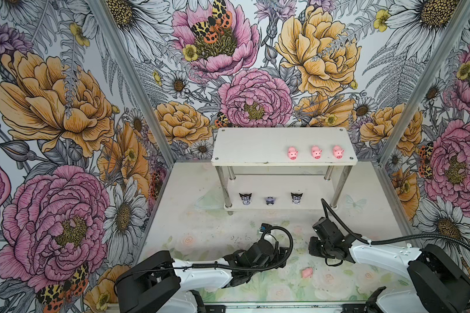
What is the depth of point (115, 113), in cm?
80.4
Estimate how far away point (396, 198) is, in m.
1.139
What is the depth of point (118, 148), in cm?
82.6
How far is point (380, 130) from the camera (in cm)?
113.0
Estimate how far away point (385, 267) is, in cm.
55.2
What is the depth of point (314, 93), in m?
0.976
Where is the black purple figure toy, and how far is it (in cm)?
(296, 198), 94.2 cm
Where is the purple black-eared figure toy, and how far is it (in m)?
(246, 200), 0.942 m
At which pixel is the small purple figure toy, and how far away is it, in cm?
(269, 201), 94.0 cm
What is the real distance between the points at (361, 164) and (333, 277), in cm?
66.1
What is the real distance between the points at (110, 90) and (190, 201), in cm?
52.9
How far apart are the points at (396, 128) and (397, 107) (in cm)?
11.2
